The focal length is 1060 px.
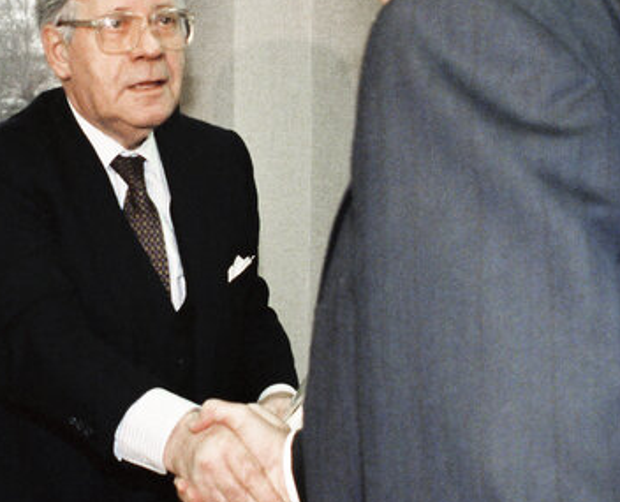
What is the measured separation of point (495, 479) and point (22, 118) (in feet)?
4.51

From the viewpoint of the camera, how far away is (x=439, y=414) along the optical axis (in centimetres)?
77

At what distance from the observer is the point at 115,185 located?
1897 millimetres

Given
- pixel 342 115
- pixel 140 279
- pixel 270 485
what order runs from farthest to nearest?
pixel 342 115, pixel 140 279, pixel 270 485

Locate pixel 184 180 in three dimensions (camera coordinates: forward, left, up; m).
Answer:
(1.96, 0.23, 0.13)

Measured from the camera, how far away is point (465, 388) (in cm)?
75

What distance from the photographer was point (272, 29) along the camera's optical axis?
9.24 ft

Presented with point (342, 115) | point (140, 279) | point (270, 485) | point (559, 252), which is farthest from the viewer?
point (342, 115)

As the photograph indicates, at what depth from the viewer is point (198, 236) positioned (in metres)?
1.91

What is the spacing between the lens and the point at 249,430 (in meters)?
1.56

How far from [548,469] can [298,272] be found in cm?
224

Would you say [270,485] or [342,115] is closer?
[270,485]

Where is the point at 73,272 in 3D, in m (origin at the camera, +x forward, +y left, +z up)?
(1.78, 0.39, -0.03)

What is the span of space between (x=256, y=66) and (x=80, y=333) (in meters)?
1.30

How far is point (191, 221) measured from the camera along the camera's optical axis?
192 cm

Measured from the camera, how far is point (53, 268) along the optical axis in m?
1.75

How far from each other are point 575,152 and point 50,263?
1192 millimetres

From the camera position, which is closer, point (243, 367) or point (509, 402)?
point (509, 402)

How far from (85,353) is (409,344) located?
0.99 metres

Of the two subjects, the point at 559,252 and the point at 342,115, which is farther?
the point at 342,115

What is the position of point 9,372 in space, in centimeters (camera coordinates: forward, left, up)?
(173, 47, -19)

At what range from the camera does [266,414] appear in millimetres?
1634

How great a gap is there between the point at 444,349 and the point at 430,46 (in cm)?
22
